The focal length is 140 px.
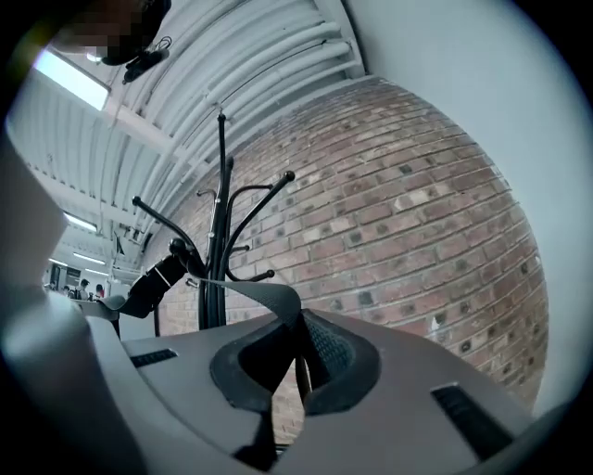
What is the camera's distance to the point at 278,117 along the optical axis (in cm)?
89.2

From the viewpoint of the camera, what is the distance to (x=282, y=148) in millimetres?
712

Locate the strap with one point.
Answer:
[264,296]

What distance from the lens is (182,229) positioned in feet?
3.525

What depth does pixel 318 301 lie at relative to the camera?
1.333 feet

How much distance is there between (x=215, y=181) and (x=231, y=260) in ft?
2.548

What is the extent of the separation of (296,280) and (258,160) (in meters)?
0.760

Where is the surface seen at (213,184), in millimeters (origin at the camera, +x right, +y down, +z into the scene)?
(-706, -456, 1003)

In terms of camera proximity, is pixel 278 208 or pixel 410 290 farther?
pixel 278 208

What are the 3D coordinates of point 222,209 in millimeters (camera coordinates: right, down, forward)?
(-188, -75, 315)

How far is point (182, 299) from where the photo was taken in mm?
783

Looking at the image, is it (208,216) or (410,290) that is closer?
(410,290)

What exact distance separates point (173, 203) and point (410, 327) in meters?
2.324

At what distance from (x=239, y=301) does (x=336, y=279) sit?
419 mm

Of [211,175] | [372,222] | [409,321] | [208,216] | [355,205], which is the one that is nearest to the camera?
[409,321]

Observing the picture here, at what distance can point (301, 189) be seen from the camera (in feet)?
1.830

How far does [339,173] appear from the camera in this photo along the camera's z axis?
499 mm

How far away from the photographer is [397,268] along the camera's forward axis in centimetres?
33.4
